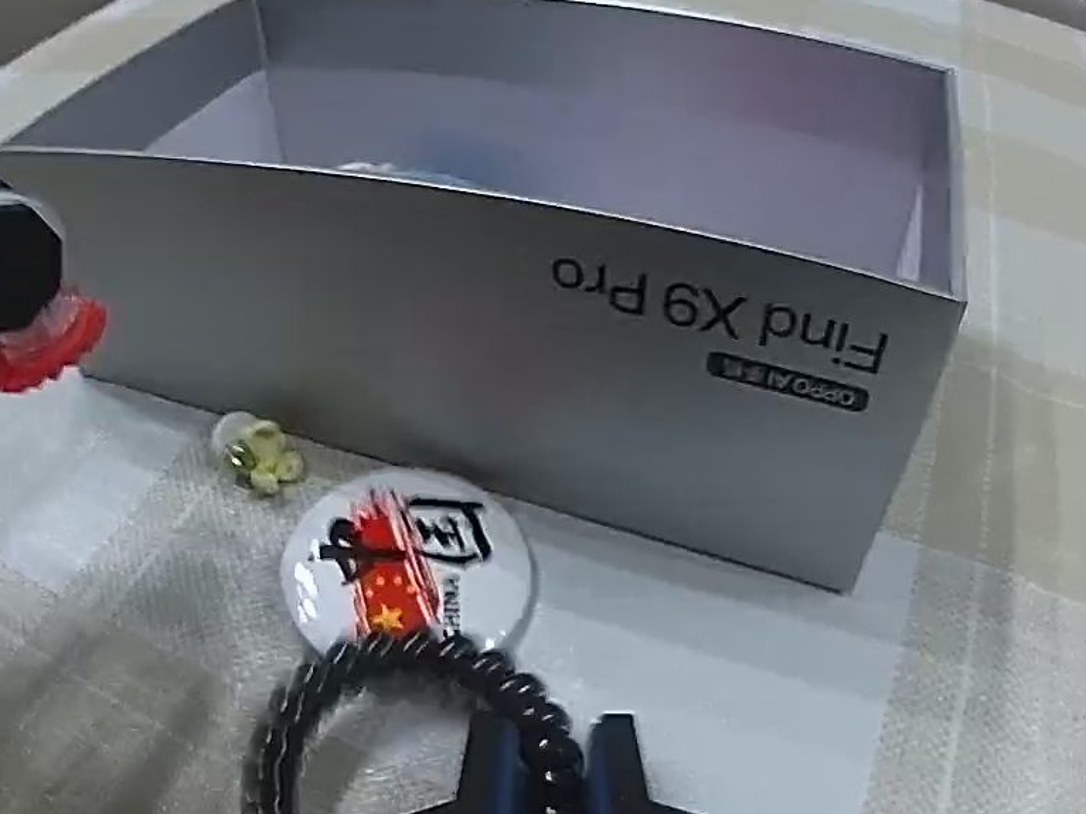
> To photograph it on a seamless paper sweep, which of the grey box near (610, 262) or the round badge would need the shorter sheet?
The round badge.
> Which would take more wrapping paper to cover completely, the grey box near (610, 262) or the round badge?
The grey box.
